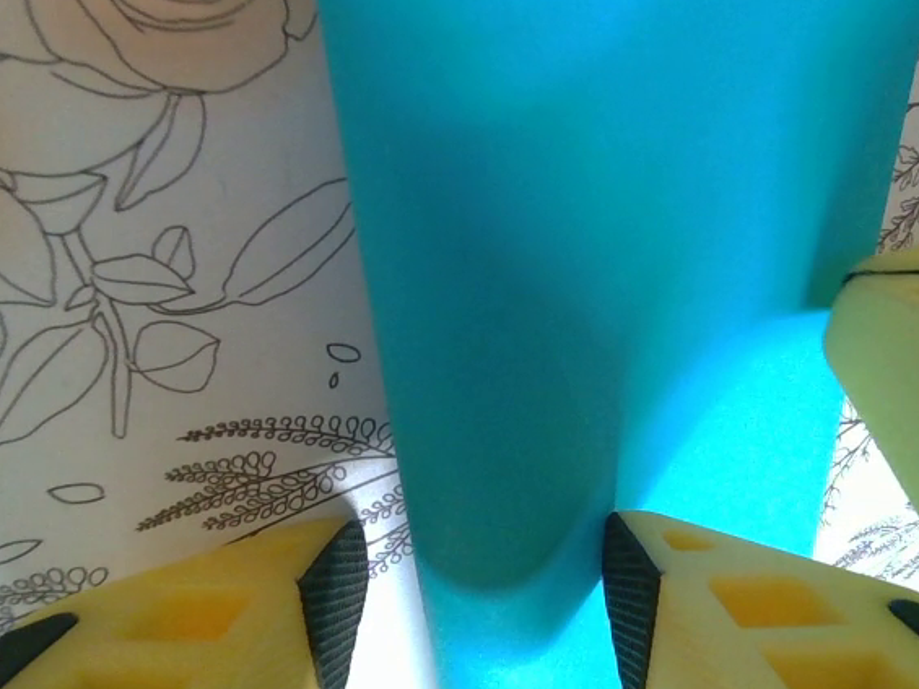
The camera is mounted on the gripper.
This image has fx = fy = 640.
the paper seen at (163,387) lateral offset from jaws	Left: 3.7 cm.
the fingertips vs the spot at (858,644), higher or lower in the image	Higher.
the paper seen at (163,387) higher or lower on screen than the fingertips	Higher.
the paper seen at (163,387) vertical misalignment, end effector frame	Up: 3.2 cm.
